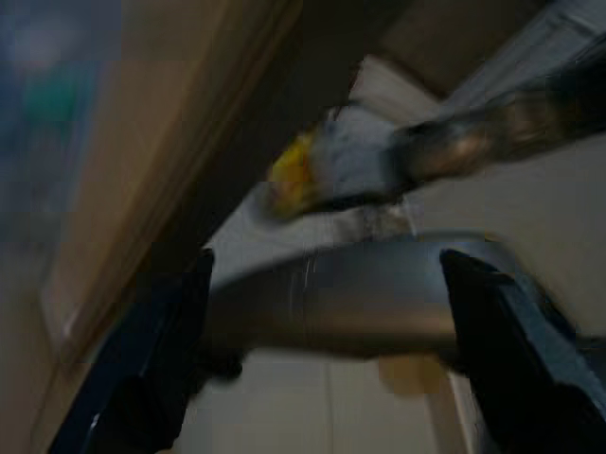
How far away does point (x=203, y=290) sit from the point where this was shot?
~10.3 centimetres
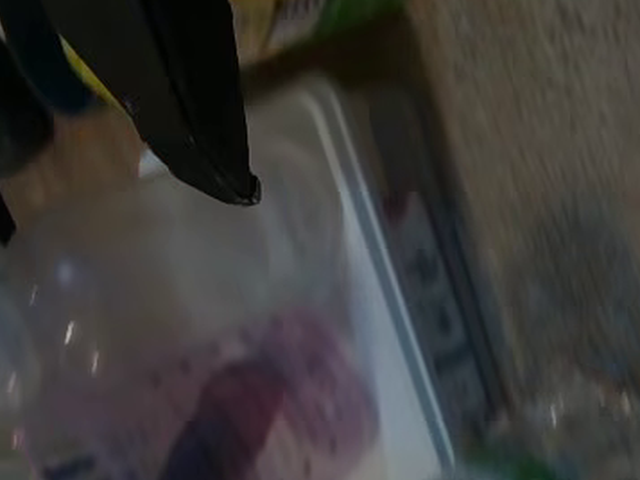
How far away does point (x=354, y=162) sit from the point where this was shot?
~27.3 centimetres
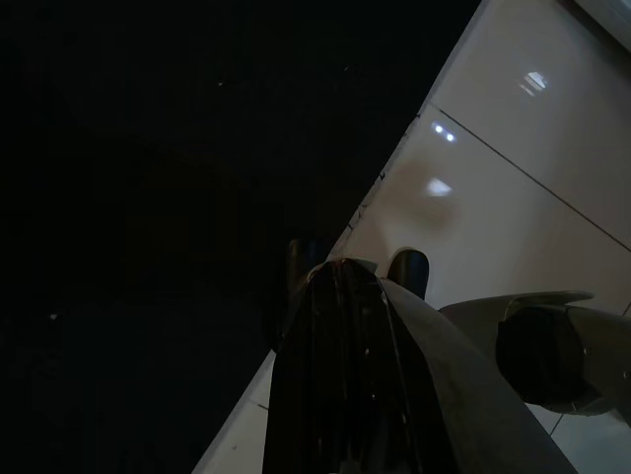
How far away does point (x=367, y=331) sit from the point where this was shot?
~7.6 centimetres
